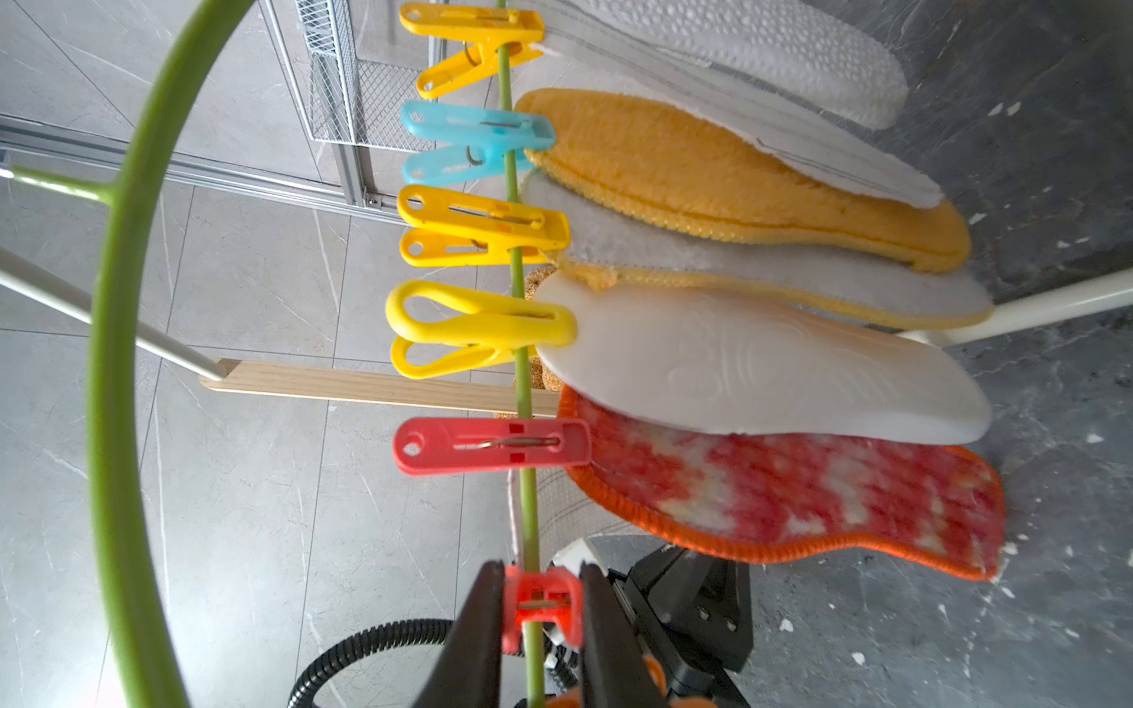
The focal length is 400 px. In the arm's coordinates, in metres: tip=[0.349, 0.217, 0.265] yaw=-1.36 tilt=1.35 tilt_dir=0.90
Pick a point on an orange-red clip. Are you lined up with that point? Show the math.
Orange-red clip: pixel (543, 603)
Spot straight below the gripper: (1112, 564)
Error right in the image ≈ -0.005 m
Error up in the image ≈ -0.005 m
Image right, in the arm's axes = (cos(yaw), sin(yaw)) = (cos(-1.36), sin(-1.36)) = (0.209, -0.978)
Image up, in the arm's axes = (-sin(yaw), cos(yaw)) = (0.978, 0.209)
Move = error right × image right + error up × image up = -0.005 × (0.209, -0.978) + (-0.005) × (0.978, 0.209) = (-0.006, 0.004) m
Target = tip + move = (0.349, 0.217) + (-0.006, 0.004) = (0.343, 0.221) m
Distance to move = √((-0.006)² + 0.004²) = 0.007 m
Lined up (within 0.02 m)? 0.007 < 0.02, so yes
